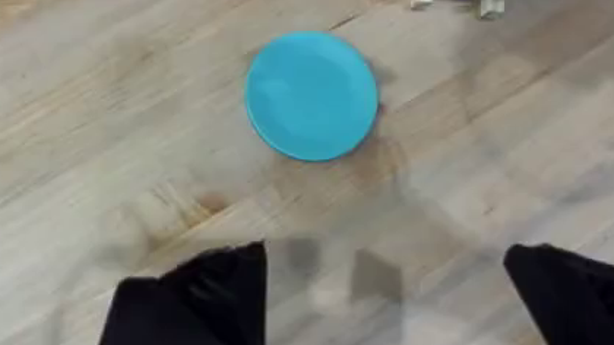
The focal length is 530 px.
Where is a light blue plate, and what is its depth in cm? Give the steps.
Pixel: (310, 89)
Opposite edges: (246, 96), (377, 96)
Apparent size = 377 - 246 = 131 px
True size ~ 11.4 cm
Depth = focal length * true size / apparent size = 530 * 11.4 / 131 = 46.1 cm
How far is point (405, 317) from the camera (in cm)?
44.8
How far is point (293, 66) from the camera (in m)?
0.460
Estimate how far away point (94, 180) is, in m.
0.432
